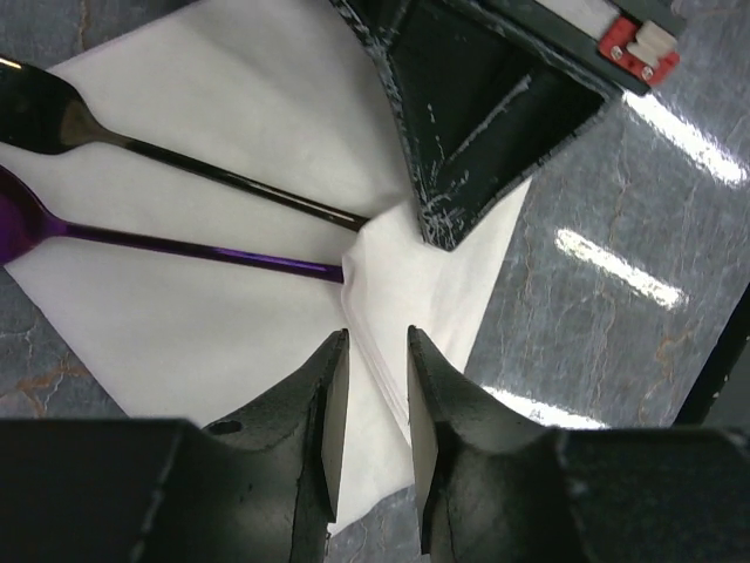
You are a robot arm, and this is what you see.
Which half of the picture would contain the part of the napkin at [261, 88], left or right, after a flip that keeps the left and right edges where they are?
Left.

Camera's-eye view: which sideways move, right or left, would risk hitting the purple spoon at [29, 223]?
Left.

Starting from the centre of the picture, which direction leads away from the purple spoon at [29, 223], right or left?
Right.

